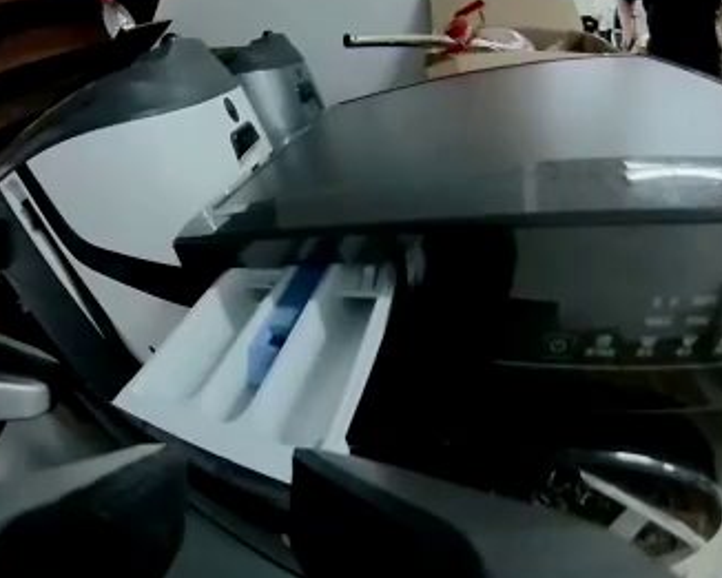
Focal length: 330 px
**Question:** Estimate depth: pixel (149, 76). In inches, please. Answer in JSON.
**Answer:** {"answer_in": 15.4}

**Question:** What's the additional depth of pixel (49, 446) compared with pixel (432, 109)? In inches, please. Answer in JSON.
**Answer:** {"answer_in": 25.8}

**Question:** Estimate depth: pixel (160, 69). In inches, please. Answer in JSON.
**Answer:** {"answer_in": 16.0}

**Question:** How far apart, point to point, are pixel (149, 76) and pixel (49, 446)? In inches, please. Answer in JSON.
**Answer:** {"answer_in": 69.0}

**Question:** Is it pixel (322, 162) or pixel (333, 5) that's farther from the camera? Answer in JSON.
**Answer:** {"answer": "pixel (333, 5)"}

